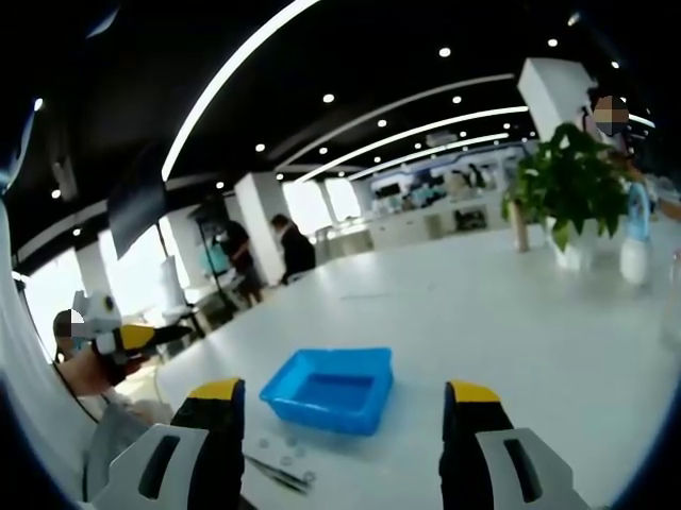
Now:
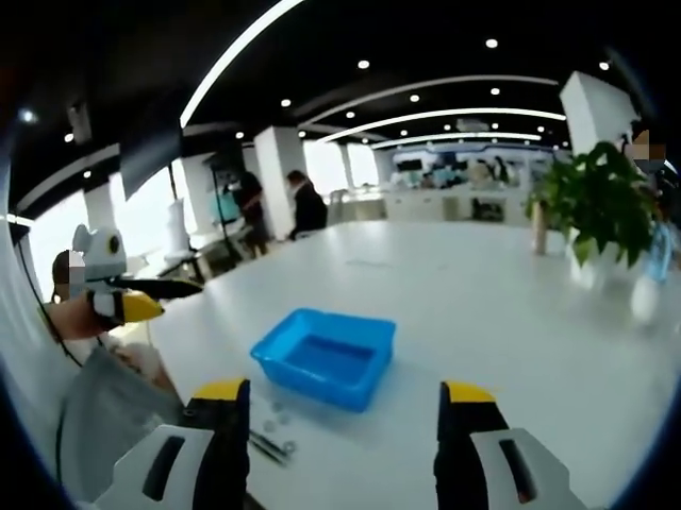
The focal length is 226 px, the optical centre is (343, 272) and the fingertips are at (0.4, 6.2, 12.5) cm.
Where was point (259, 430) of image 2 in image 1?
[277, 464]
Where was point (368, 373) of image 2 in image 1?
[371, 398]
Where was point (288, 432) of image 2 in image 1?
[305, 464]
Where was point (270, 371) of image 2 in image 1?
[281, 410]
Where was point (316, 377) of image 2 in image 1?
[323, 409]
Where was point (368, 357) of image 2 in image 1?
[370, 384]
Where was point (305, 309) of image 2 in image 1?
[306, 349]
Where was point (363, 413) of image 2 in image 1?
[372, 437]
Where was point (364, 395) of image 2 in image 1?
[371, 420]
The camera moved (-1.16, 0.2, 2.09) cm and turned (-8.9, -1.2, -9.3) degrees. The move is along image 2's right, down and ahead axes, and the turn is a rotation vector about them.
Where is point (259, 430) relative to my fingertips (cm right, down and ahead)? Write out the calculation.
Same point in image 1: (277, 464)
Lens distortion: too large to triangulate
Depth: about 20.7 cm
Right of the camera: about -9.8 cm
Down from the camera: about 18.7 cm
Offset = (right, down, depth) - fingertips = (-9.8, 18.7, 20.7) - (0.4, 6.2, 12.5) = (-10.2, 12.5, 8.2) cm
Between the fingers? no
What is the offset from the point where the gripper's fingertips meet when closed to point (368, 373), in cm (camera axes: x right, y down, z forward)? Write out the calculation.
Same point in image 1: (371, 398)
Lens distortion: too large to triangulate
Depth: about 21.5 cm
Right of the camera: about 2.6 cm
Down from the camera: about 10.3 cm
Offset = (right, down, depth) - fingertips = (2.6, 10.3, 21.5) - (0.4, 6.2, 12.5) = (2.2, 4.1, 9.0) cm
Between the fingers? no
